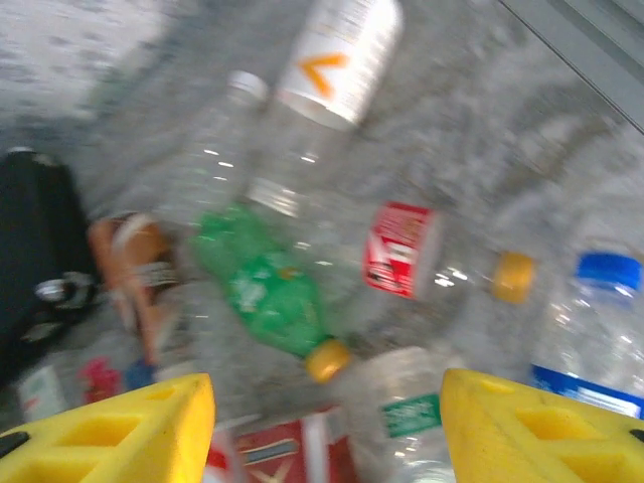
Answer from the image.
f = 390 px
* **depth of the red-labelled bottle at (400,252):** 23.7 cm
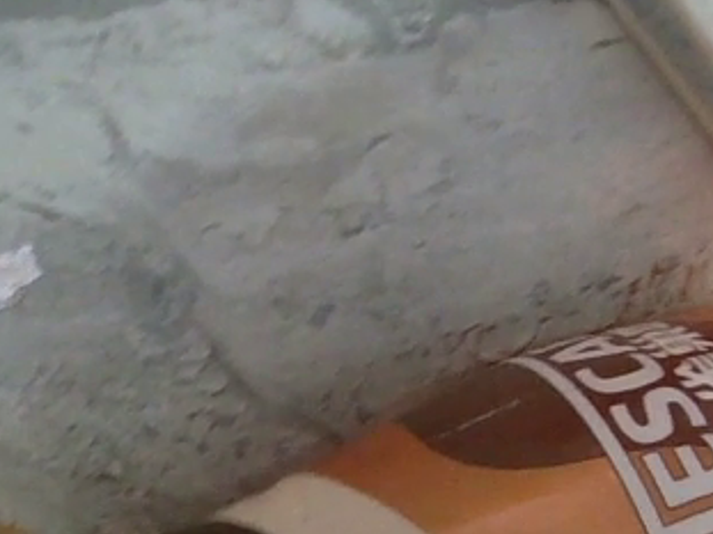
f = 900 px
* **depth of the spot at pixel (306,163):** 11.1 cm
